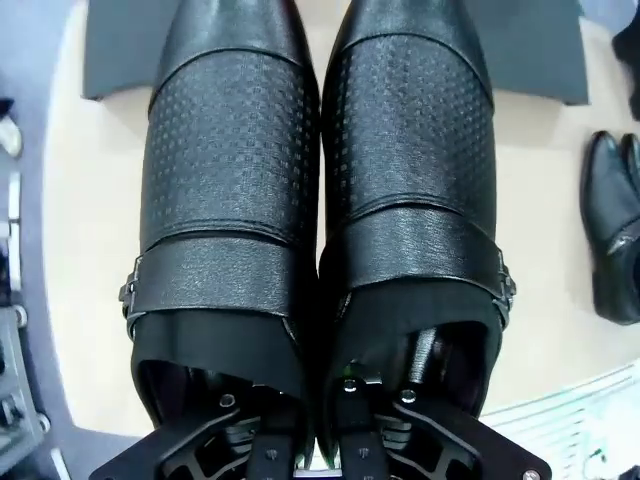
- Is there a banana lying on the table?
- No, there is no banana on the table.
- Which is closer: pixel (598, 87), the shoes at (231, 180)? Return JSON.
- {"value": "shoes at (231, 180)"}
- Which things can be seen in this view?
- In view are a pair of black shoes with buckled straps, more black footwear at the right, a pale tabletop, dark flat panels, black gripper jaws and a grey-blue floor.
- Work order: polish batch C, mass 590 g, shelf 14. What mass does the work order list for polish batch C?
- The work order lists a mass of 590 g for polish batch C.
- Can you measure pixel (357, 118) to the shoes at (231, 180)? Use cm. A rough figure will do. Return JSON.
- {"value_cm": 6}
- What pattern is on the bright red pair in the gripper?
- The pair in the gripper is black rather than bright red, and it has a woven-look texture.
